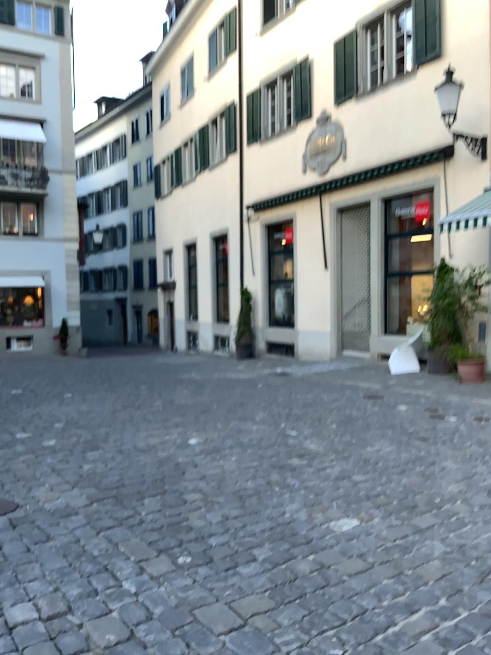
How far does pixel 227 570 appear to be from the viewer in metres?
2.64

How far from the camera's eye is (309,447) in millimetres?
4777

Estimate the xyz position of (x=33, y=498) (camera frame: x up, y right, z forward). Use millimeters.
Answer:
(-1159, -1370, 3574)

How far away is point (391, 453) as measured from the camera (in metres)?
4.60

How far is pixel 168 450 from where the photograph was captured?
15.5 ft

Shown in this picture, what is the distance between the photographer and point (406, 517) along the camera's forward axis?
330 cm

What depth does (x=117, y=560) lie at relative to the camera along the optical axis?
2732 millimetres

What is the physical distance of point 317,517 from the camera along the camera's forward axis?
10.8 ft

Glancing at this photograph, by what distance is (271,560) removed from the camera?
274cm

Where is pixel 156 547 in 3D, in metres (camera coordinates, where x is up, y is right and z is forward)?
(-1.19, -0.46, 2.88)

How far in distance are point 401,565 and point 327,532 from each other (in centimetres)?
48

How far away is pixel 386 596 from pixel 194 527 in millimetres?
1157

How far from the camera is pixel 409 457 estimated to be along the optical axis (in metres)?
4.46

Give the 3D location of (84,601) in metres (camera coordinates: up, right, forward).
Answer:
(-1.20, -0.68, 2.36)
